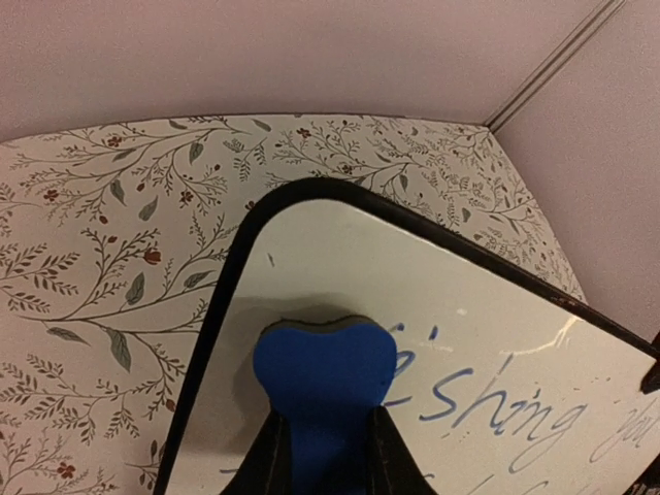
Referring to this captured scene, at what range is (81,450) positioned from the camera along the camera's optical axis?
0.630ft

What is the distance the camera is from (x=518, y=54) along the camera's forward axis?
0.533 metres

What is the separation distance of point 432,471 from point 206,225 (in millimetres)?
285

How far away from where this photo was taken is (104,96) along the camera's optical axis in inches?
12.16

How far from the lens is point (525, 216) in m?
0.607

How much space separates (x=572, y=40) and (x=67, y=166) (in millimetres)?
877

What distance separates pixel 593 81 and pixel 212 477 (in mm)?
827

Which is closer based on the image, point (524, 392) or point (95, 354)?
point (524, 392)

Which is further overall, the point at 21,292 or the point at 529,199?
the point at 529,199

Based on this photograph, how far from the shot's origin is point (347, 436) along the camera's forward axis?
0.083m

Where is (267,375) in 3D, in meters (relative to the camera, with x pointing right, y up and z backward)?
(-0.015, -0.033, -0.083)

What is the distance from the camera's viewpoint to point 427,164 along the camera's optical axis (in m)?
0.532

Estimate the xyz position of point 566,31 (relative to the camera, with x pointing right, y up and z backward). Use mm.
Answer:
(480, 423, -501)

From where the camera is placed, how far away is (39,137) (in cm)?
28.5

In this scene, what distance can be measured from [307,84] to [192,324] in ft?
1.098

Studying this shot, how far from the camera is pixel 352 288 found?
0.321 feet

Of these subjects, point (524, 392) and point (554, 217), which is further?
point (554, 217)

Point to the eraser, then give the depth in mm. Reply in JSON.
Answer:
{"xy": [325, 366], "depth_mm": 84}
